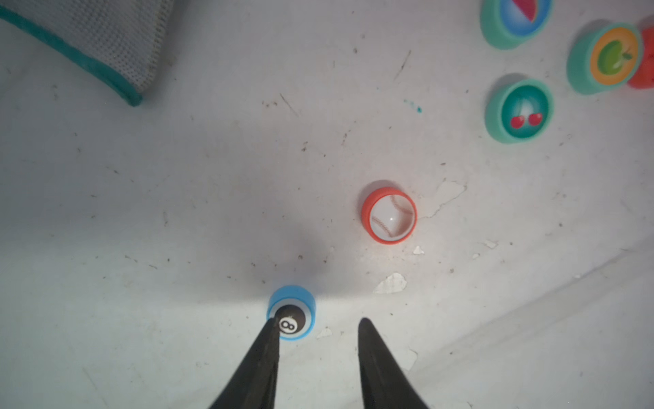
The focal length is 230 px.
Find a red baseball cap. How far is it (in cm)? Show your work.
Position in the image: (389, 215)
Edges: (366, 198), (411, 233)
Size in the image = sqrt((411 - 366)^2 + (233 - 198)^2) = 57 px
Real size: about 2.8 cm
Distance = focal length * real size / size in the image = 230 * 2.8 / 57 = 11.3 cm
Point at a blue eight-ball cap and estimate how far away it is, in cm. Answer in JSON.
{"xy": [291, 314], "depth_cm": 11.5}
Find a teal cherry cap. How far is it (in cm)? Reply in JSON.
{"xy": [520, 111], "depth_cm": 10.4}
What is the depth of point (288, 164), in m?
0.11
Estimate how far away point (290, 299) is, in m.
0.12
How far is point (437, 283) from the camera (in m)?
0.13
